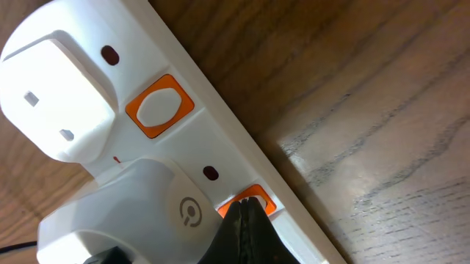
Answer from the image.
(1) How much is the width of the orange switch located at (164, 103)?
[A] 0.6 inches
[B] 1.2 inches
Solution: A
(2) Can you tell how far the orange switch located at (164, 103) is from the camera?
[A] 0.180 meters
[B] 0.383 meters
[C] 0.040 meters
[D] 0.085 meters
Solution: D
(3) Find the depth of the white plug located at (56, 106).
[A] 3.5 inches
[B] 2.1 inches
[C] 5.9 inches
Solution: A
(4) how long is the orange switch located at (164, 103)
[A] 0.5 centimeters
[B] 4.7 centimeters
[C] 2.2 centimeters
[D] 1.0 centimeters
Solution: C
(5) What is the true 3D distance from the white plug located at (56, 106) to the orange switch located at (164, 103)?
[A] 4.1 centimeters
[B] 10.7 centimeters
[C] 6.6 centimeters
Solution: A
